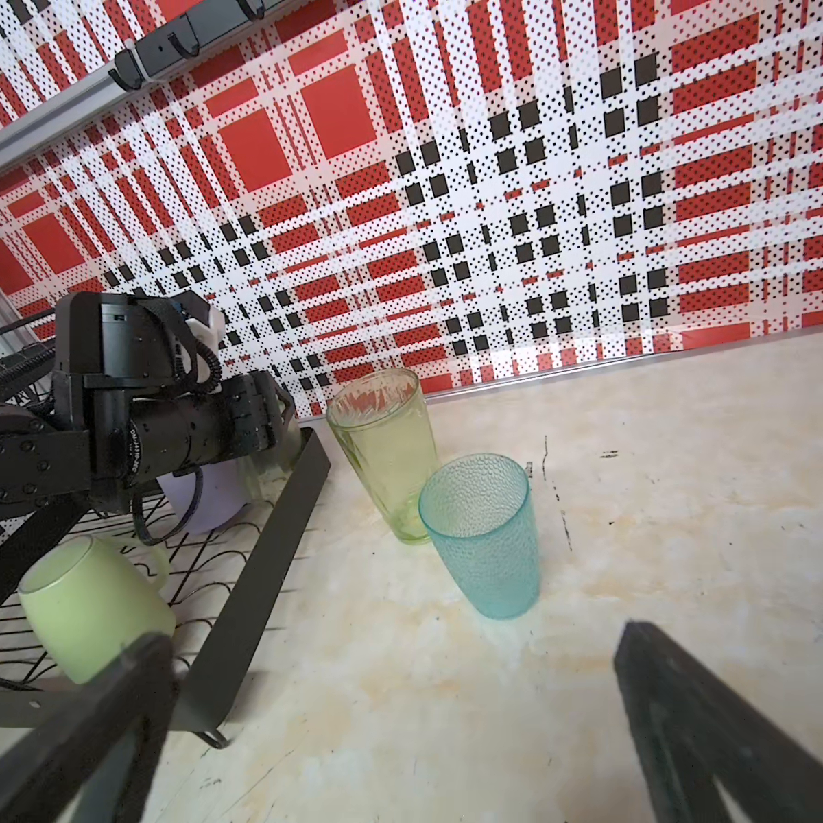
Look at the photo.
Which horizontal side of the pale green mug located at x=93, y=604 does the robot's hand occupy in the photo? right
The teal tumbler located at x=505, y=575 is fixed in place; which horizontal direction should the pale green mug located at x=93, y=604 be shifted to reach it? right
